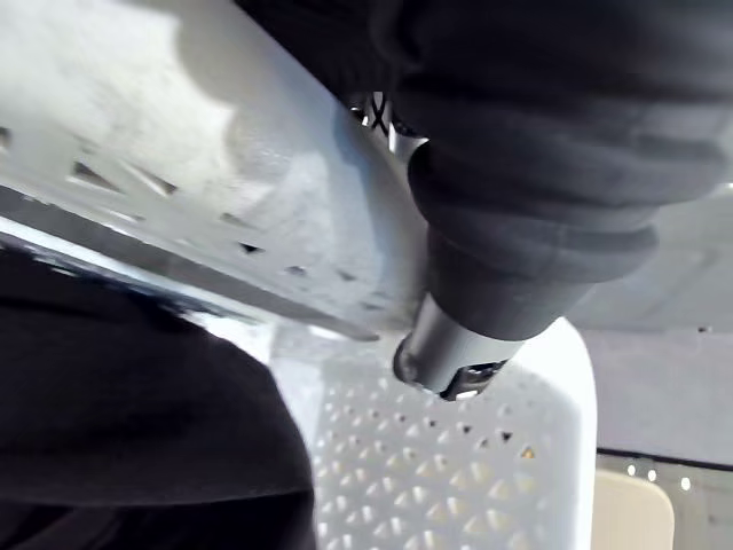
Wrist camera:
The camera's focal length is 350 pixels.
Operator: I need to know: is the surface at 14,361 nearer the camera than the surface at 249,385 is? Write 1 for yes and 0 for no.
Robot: 1
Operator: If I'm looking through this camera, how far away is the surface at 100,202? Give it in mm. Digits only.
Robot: 74
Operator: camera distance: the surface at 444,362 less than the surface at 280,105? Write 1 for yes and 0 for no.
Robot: 0
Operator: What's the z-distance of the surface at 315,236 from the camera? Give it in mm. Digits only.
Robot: 78
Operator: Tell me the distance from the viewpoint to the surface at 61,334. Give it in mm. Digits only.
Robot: 123
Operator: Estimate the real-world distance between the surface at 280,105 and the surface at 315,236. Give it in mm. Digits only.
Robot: 26
